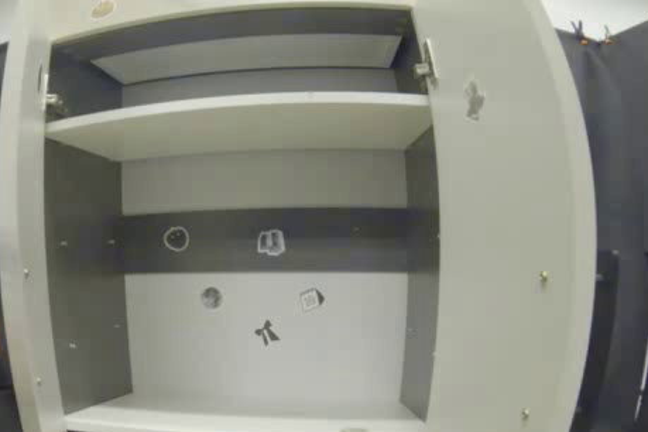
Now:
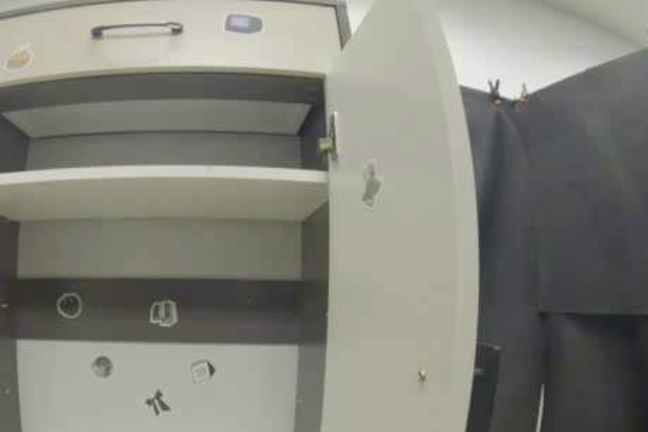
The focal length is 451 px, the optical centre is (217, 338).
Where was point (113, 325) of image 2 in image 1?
[221, 256]
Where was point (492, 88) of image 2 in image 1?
[575, 28]
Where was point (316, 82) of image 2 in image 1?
[404, 14]
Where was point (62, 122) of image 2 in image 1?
[153, 66]
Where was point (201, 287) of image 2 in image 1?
[306, 217]
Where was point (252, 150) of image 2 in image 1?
[347, 81]
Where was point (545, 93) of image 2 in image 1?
[628, 35]
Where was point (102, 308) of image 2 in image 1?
[209, 240]
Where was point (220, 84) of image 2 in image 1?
[307, 17]
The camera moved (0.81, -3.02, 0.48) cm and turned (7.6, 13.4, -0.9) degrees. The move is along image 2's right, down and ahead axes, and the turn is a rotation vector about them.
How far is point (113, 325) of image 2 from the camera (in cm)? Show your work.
In image 1: (221, 256)
Lens distortion: too large to triangulate
Depth ~ 77.8 cm
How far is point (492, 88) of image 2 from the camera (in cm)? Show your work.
In image 1: (575, 28)
Lens distortion: too large to triangulate
Depth ~ 97.9 cm
